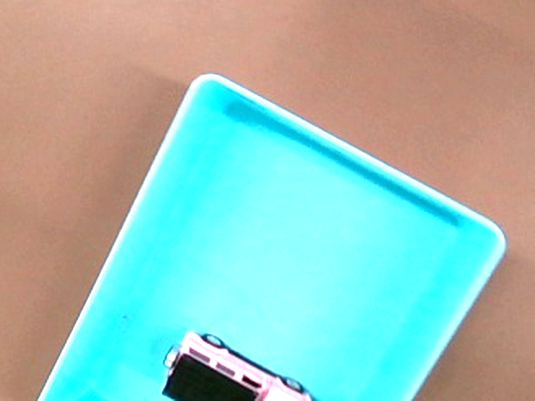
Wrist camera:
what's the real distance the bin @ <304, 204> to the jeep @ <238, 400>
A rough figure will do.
around 16 centimeters
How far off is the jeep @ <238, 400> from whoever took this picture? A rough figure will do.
around 49 centimeters
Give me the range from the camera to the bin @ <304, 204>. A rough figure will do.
around 51 centimeters
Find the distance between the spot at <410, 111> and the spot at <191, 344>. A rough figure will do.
around 25 centimeters
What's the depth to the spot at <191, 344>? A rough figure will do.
around 50 centimeters
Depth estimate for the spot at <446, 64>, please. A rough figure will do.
around 49 centimeters
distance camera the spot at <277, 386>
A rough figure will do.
around 50 centimeters
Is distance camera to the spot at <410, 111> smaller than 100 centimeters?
yes
